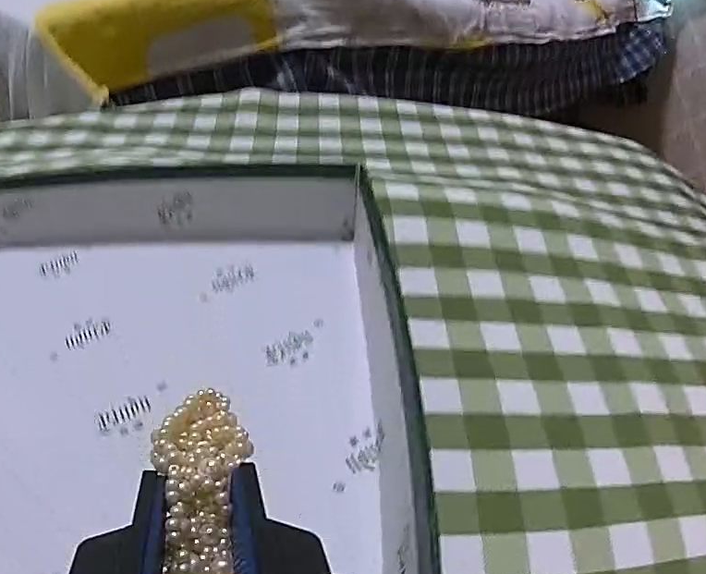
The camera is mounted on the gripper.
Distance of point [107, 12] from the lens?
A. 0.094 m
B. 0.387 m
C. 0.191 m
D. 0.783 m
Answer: B
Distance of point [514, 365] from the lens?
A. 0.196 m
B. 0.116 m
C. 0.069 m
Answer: A
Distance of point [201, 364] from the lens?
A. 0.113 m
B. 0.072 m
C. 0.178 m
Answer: C
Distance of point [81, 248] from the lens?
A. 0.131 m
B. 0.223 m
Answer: B
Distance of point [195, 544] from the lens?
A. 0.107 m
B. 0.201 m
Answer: A
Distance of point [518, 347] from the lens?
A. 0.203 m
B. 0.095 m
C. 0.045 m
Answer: A
